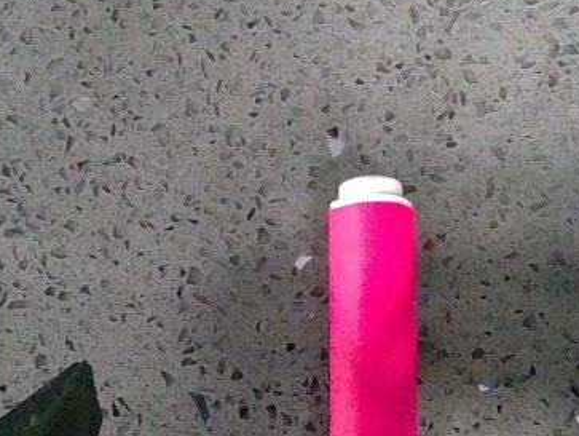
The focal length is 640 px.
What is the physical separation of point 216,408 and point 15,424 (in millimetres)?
43

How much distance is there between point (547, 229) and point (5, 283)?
0.347ft

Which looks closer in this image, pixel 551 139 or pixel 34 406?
pixel 34 406

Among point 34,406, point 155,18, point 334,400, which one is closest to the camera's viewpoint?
point 34,406

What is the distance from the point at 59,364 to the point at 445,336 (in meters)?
0.074

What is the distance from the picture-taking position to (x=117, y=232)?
12.6cm

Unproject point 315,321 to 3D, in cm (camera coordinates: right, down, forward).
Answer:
(0.5, 2.0, 11.9)

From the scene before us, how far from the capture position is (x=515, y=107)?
12.3 cm

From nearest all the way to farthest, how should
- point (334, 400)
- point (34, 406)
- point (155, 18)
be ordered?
point (34, 406) < point (334, 400) < point (155, 18)

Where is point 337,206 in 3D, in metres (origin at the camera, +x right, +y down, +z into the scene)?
(0.008, -0.002, 0.113)

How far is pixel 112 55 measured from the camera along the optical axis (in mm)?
133

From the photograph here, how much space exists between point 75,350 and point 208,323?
27mm

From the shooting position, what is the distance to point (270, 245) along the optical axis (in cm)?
12.2

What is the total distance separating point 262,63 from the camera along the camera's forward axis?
0.130 metres

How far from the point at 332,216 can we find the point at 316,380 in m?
0.031

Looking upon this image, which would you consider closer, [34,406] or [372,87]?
[34,406]

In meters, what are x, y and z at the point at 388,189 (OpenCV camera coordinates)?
(0.017, -0.005, 0.111)

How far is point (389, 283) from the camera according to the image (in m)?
0.107

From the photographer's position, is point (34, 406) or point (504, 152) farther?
point (504, 152)

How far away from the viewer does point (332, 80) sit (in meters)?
0.128

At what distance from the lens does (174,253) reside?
124 millimetres

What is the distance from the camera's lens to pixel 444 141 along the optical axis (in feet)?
0.404

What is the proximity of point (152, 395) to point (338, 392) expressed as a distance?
37 millimetres
